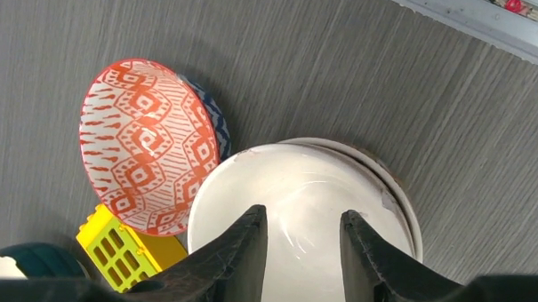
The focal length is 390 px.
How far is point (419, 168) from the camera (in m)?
0.239
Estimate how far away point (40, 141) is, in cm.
37.2
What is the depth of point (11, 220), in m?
0.419
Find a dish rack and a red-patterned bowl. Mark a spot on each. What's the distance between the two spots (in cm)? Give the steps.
Dish rack: pixel (130, 255), depth: about 30.8 cm
Red-patterned bowl: pixel (148, 143), depth: about 29.5 cm
Gap in the image plane: about 9.2 cm
Depth gap = 30.8 - 29.5 = 1.3 cm
Distance = sqrt(gap in the image plane^2 + depth gap^2) = sqrt(9.2^2 + 1.3^2) = 9.3 cm
